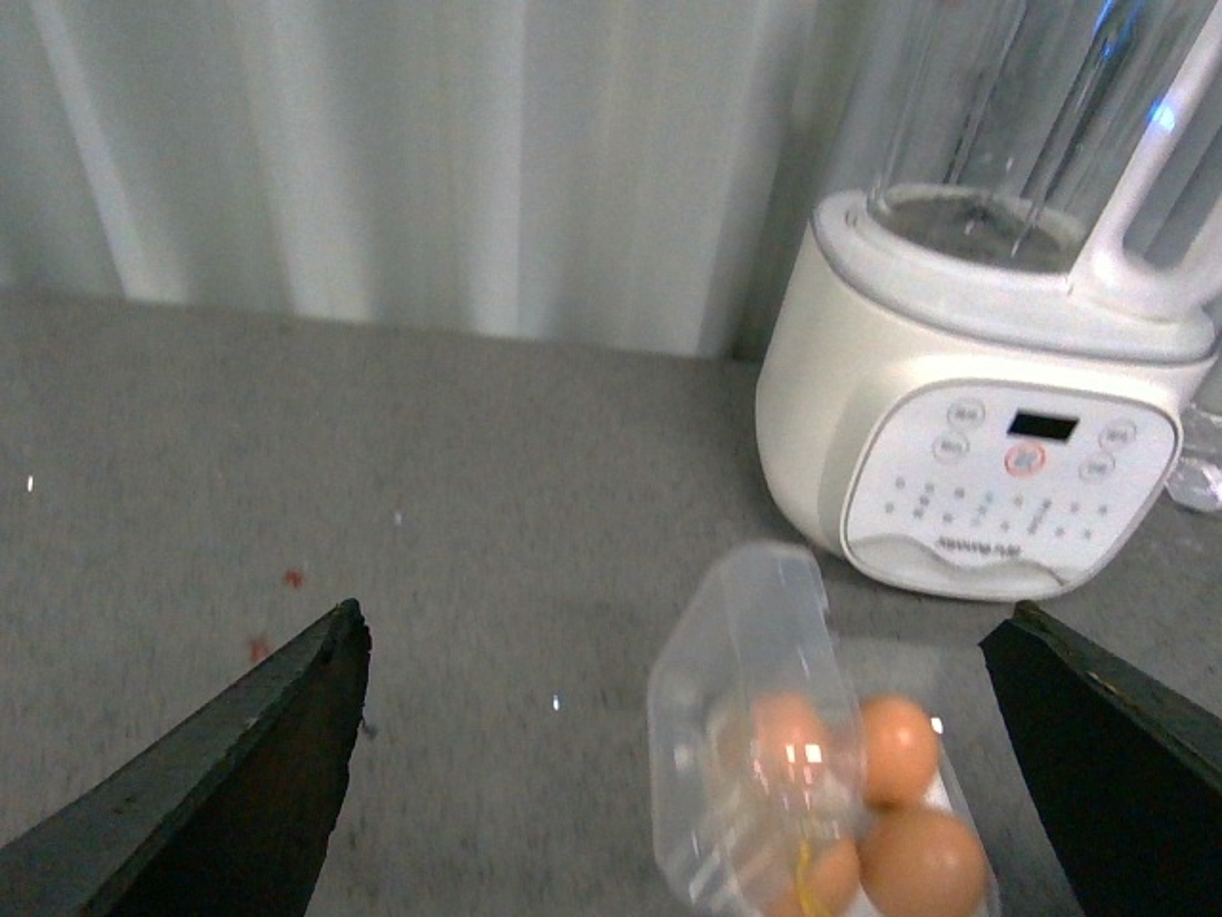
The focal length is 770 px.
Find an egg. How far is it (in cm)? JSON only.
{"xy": [923, 858], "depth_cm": 26.0}
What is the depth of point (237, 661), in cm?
35.5
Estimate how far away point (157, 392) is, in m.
0.526
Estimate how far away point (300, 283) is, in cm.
61.2
